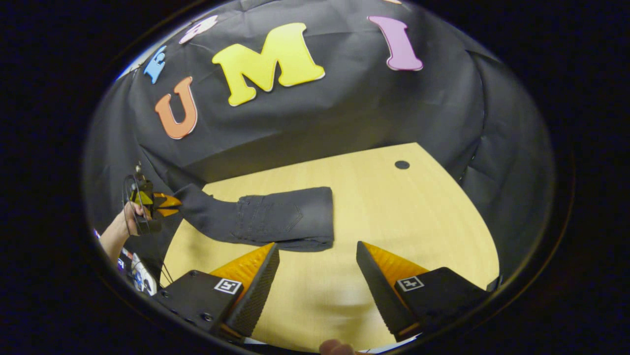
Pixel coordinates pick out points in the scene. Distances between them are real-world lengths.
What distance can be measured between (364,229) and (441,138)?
576mm

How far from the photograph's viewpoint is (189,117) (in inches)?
19.56

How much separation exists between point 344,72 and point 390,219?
513mm

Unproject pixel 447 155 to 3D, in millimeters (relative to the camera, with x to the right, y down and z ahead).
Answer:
(641, -143, 562)

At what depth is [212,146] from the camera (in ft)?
1.970

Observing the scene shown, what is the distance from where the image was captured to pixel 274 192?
57.0 cm

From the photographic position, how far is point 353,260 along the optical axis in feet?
0.969

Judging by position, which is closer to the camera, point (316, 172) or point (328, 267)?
point (328, 267)

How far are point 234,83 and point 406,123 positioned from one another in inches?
26.84

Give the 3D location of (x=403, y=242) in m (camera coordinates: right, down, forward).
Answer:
(0.197, 0.156, 0.290)

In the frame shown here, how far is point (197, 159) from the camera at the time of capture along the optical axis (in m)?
0.647

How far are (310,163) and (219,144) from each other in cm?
42.9

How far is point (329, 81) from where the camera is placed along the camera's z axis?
0.416 metres

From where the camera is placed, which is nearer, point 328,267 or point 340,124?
point 328,267

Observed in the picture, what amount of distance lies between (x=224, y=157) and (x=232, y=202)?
0.300 metres

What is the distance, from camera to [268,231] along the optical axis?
0.366 metres

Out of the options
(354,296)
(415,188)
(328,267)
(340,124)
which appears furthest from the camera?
(340,124)

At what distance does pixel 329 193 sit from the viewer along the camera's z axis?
0.452 metres

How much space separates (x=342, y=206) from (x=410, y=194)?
203mm

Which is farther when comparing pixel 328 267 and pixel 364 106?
pixel 364 106

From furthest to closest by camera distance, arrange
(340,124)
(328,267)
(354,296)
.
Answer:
(340,124), (328,267), (354,296)

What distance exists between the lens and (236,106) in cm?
48.8

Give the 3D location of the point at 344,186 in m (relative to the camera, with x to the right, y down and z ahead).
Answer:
(0.092, 0.019, 0.499)
